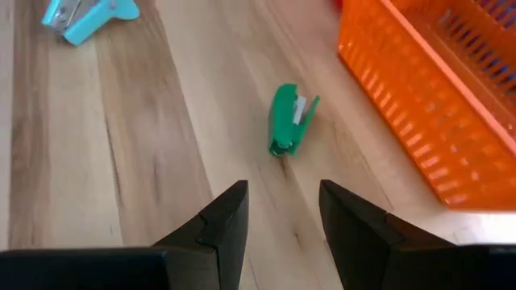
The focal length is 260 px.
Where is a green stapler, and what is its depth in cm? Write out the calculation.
Pixel: (289, 120)
Edges: (273, 154), (298, 94)
Apparent span = sqrt((298 - 273)**2 + (154 - 94)**2) = 65 px
Actual span ~ 3.7 cm
Distance = focal length * actual span / apparent span = 260 * 3.7 / 65 = 14.8 cm
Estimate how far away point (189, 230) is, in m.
0.065
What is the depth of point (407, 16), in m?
0.191
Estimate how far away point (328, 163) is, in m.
0.145
